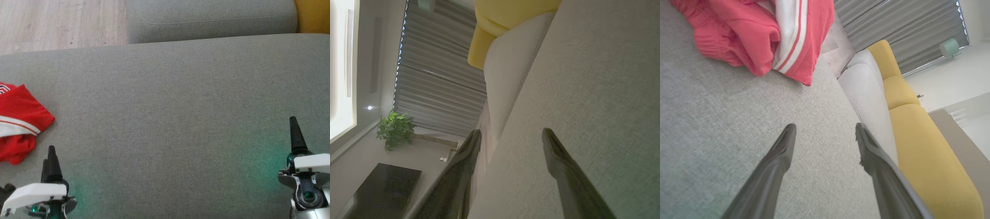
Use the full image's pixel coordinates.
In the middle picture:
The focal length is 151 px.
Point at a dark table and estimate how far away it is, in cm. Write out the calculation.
Location: (384, 192)
Edge pixels: (359, 186), (406, 207)
Apparent span = √((406 − 359)² + (207 − 186)²) = 51 px
Real span ≈ 73.4 cm
Depth = focal length × real span ÷ apparent span = 151 × 73.4 ÷ 51 = 217.3 cm
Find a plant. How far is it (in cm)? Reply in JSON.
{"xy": [395, 129], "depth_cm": 293.1}
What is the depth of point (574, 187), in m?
0.063
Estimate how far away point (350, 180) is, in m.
2.145
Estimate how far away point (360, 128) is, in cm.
298.1
